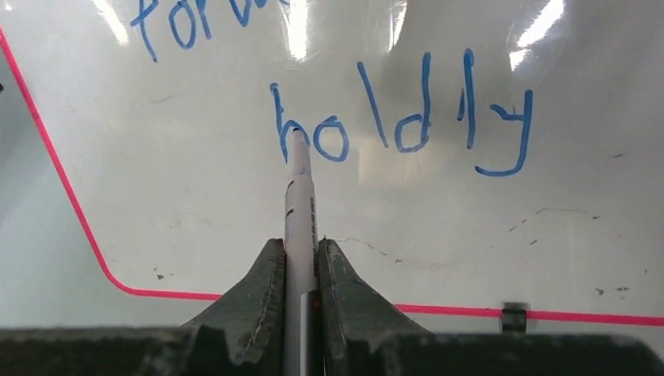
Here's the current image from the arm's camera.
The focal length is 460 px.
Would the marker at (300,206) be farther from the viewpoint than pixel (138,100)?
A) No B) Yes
A
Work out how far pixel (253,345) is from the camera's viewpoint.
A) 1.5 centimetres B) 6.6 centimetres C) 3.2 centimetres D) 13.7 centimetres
B
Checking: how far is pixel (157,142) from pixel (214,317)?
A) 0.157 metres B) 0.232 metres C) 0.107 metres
B
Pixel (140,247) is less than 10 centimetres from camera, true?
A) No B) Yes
A
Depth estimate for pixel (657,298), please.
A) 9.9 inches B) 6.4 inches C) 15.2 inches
A
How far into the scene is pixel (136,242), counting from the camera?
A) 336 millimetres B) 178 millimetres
A
